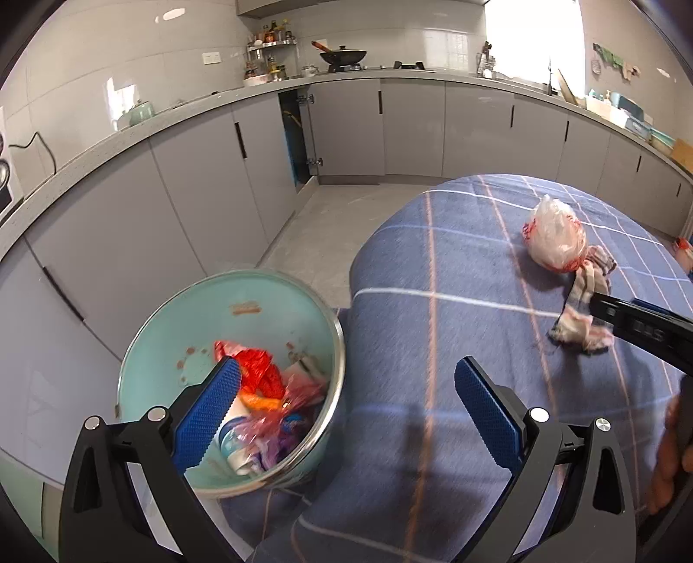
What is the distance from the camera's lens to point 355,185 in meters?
1.755

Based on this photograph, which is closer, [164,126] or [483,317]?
[483,317]

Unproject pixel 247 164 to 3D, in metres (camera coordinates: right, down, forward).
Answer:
(-0.386, -0.466, 0.914)

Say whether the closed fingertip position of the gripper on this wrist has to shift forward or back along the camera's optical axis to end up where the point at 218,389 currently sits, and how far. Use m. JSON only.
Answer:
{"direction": "back", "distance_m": 0.043}

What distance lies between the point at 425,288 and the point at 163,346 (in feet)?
0.915

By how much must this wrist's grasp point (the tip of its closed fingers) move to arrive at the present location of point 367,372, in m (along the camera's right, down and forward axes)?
(0.013, 0.019, 0.029)

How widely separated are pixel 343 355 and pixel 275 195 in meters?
1.155

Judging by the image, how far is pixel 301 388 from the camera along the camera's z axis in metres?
0.297

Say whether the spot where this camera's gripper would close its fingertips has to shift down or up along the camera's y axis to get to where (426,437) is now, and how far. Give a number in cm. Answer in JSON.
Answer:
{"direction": "down", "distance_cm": 4.7}

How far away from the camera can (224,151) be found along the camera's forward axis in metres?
0.765

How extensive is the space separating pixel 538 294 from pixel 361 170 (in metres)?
1.666

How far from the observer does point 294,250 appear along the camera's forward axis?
4.201 ft

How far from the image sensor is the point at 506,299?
0.190 metres

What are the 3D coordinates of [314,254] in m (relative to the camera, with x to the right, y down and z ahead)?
(-0.150, -0.140, 1.242)

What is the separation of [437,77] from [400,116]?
345 millimetres

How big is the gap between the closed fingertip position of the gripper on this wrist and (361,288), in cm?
9.3

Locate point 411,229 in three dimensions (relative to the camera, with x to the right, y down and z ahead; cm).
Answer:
(6.5, -5.6, 26.0)

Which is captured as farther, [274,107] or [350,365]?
[274,107]

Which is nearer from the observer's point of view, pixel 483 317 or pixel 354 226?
pixel 483 317

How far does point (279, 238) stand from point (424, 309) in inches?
48.76

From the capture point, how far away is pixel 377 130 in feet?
4.746

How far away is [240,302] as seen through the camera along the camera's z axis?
28.8 cm

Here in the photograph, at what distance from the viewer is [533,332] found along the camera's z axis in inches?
6.54

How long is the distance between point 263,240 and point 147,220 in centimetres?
62.8

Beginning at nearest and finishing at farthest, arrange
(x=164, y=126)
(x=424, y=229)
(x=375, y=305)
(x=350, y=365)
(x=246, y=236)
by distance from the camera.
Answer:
(x=350, y=365)
(x=375, y=305)
(x=424, y=229)
(x=164, y=126)
(x=246, y=236)

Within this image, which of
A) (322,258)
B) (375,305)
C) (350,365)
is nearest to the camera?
(350,365)

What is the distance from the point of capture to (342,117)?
1.419 metres
